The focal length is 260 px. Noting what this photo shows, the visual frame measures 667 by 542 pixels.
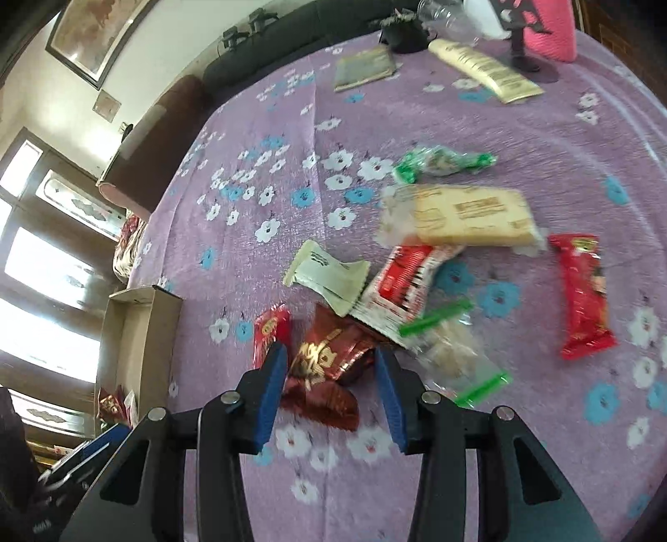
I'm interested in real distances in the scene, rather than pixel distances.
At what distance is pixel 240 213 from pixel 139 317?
221 mm

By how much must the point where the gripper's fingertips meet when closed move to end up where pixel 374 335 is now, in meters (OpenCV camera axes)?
(0.021, -0.009, 0.000)

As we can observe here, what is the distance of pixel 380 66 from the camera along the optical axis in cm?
23.3

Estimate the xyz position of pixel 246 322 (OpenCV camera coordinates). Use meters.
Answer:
(-0.064, 0.031, 0.186)

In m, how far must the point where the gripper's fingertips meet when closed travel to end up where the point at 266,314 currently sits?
0.06

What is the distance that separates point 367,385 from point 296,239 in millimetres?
116

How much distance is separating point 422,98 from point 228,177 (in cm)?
24.5

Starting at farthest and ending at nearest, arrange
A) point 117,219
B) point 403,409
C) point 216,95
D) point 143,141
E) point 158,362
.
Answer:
point 117,219 > point 216,95 > point 143,141 > point 158,362 > point 403,409

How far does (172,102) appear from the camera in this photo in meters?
1.02

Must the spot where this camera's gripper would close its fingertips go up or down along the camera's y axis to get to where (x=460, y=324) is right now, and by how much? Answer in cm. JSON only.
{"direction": "up", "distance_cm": 1.8}

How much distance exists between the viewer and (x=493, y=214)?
109 millimetres

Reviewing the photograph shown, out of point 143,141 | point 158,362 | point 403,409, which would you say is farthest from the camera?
point 143,141

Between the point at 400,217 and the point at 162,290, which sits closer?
the point at 400,217

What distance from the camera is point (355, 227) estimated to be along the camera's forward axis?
16.8 cm

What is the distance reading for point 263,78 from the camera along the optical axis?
3.299 ft

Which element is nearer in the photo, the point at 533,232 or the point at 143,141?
the point at 533,232

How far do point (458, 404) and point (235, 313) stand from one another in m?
0.17

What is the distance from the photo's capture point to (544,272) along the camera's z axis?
10.1 centimetres

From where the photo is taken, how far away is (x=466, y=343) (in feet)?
0.31

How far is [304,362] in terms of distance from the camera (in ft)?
0.39

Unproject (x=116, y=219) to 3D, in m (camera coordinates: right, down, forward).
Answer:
(-2.638, -0.766, 2.287)

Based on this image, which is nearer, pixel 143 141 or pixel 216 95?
pixel 143 141

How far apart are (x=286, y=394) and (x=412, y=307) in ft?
0.25

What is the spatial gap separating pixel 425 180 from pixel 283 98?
1.017 feet

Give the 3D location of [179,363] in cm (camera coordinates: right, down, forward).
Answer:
(-15.1, 8.1, 21.5)

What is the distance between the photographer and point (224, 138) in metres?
0.37

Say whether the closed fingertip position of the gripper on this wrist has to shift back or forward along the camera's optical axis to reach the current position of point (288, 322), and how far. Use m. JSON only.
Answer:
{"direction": "forward", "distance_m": 0.033}
